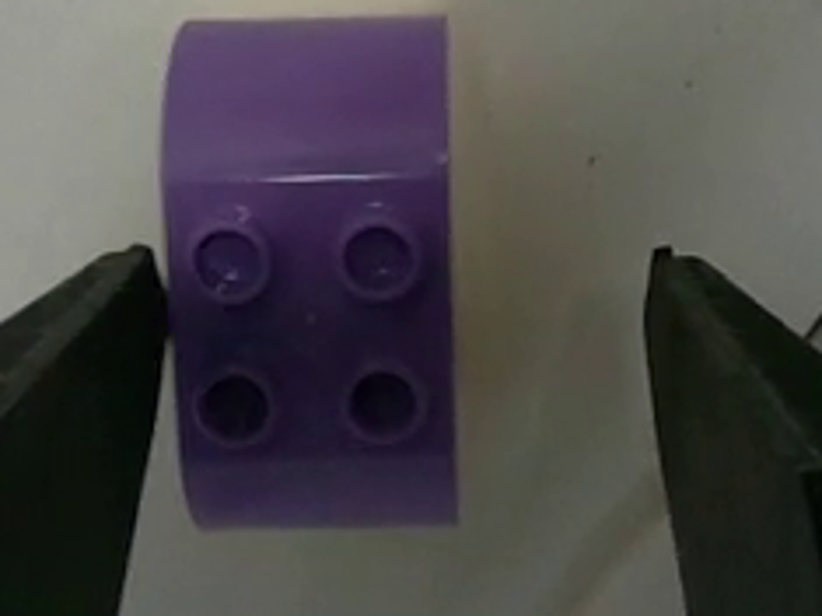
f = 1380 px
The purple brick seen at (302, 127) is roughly 3 cm across.
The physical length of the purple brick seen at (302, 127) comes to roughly 6 cm.
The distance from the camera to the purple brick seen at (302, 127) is 15 cm.
